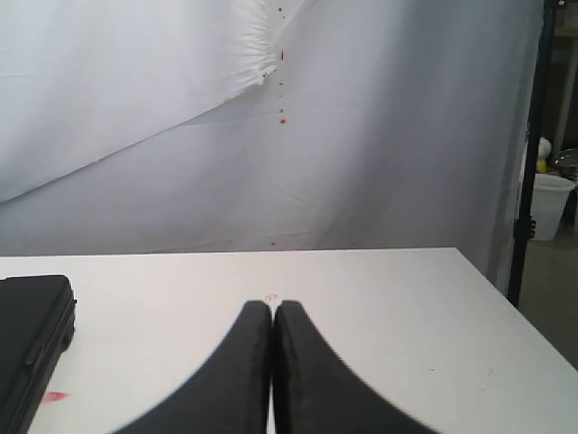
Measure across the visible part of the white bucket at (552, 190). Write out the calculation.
True size ≈ 34.6 cm
Edges: (546, 239), (555, 177)
Size in the image = sqrt((555 - 546)^2 + (239 - 177)^2) = 63 px
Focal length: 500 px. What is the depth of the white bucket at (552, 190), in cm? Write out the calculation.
Distance from the camera = focal length * true size / size in the image = 500 * 34.6 / 63 = 274.6 cm
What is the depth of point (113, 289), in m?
0.63
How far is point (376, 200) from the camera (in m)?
1.06
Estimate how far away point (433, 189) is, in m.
1.06
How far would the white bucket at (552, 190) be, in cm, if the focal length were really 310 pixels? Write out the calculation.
Distance from the camera = focal length * true size / size in the image = 310 * 34.6 / 63 = 170.3 cm
